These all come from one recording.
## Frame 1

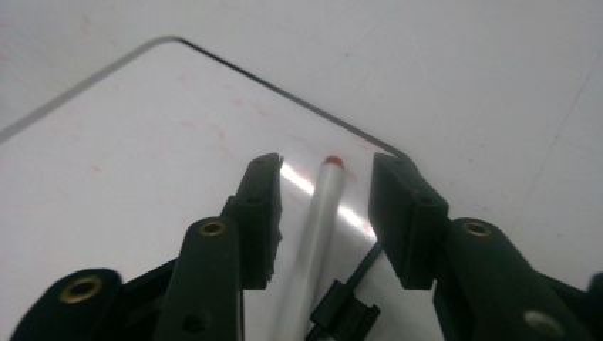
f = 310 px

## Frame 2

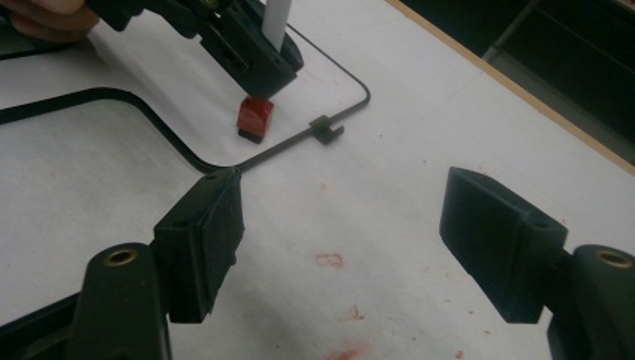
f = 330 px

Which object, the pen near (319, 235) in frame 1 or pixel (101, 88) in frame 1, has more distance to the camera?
pixel (101, 88) in frame 1
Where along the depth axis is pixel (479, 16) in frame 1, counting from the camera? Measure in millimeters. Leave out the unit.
208
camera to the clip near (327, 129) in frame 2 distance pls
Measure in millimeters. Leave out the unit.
217
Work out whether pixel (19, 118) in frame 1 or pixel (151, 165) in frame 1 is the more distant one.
pixel (19, 118) in frame 1
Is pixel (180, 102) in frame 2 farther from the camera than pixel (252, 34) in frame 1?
No
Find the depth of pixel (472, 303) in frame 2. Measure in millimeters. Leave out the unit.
176
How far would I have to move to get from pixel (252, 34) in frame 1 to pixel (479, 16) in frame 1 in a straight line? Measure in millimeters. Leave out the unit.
157
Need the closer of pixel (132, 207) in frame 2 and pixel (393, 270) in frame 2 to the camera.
pixel (132, 207) in frame 2
